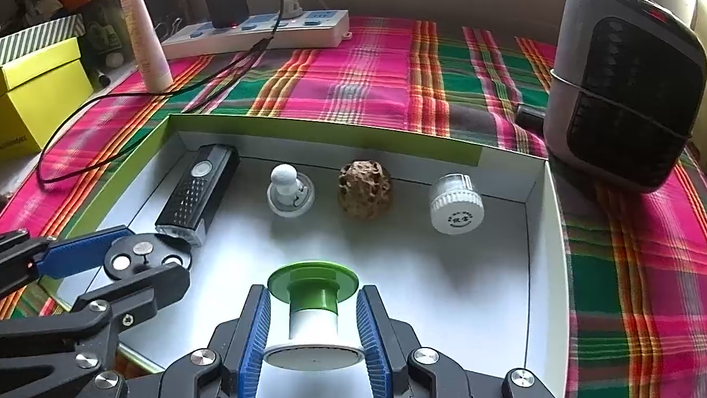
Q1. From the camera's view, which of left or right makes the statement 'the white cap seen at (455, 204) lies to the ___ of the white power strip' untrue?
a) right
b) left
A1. b)

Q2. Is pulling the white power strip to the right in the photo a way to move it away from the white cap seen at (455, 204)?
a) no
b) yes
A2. a)

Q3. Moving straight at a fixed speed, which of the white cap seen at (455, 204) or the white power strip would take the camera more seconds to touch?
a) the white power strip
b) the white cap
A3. a)

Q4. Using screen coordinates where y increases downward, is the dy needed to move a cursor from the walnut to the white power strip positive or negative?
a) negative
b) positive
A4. a)

